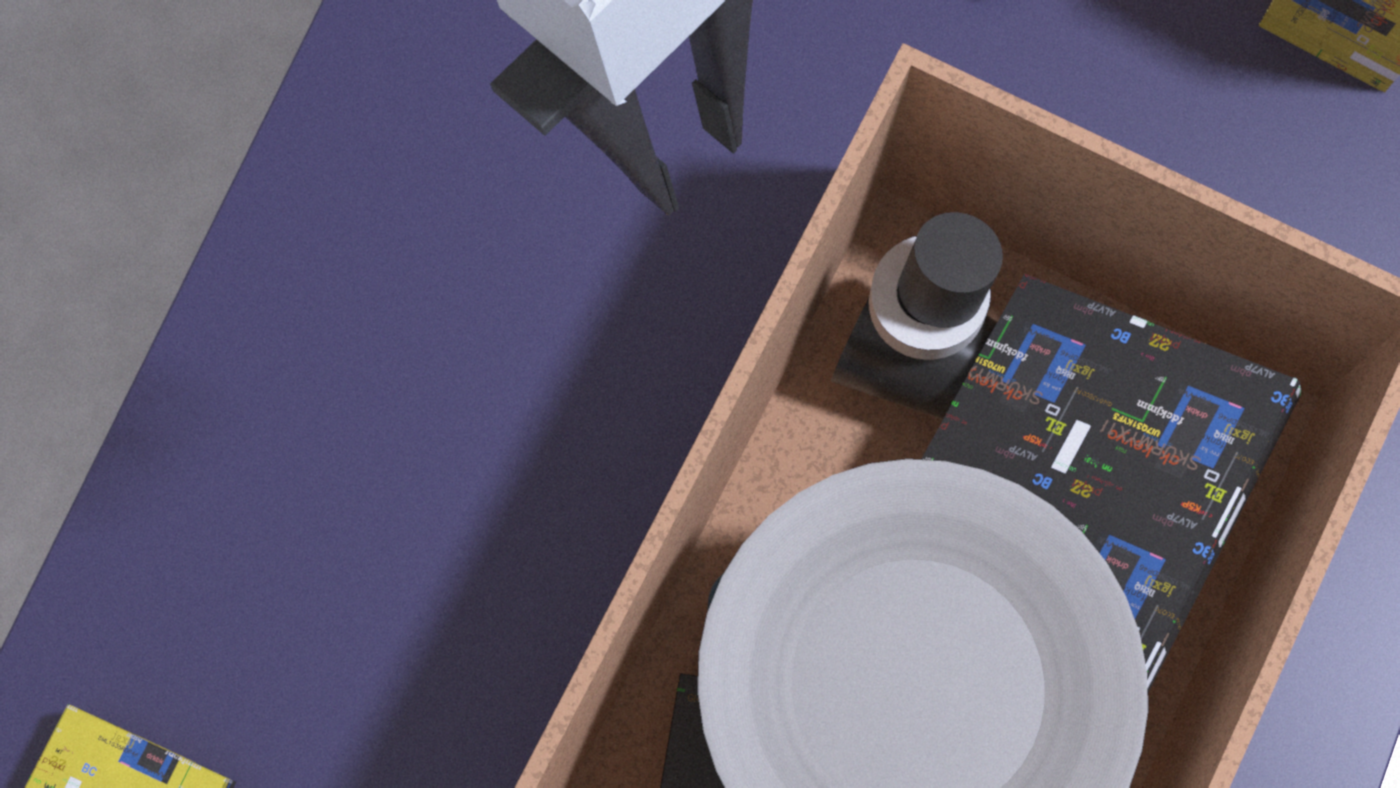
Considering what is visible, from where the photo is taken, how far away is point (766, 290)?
1.153 m

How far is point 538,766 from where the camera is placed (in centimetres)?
92.8

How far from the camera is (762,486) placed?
1.126 m

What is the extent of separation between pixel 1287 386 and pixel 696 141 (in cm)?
33.1

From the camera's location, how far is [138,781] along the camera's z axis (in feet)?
3.501

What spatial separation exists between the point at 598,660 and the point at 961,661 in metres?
0.164

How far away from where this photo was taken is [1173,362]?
1041 millimetres

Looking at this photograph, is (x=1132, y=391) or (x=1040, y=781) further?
(x=1132, y=391)

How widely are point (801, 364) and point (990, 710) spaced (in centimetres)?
23.1

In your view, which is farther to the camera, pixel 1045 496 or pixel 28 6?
pixel 28 6

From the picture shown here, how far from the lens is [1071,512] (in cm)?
102.6

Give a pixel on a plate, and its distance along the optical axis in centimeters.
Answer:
(921,642), 98.9 centimeters

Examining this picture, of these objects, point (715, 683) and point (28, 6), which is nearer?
point (715, 683)

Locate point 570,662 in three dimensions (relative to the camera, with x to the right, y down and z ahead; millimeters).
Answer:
(-63, 131, 1108)

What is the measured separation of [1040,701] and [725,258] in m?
0.297

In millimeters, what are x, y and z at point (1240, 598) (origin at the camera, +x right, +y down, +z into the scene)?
(256, 97, 1077)

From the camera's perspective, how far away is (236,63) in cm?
196.8

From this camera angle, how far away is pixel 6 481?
1.881 meters
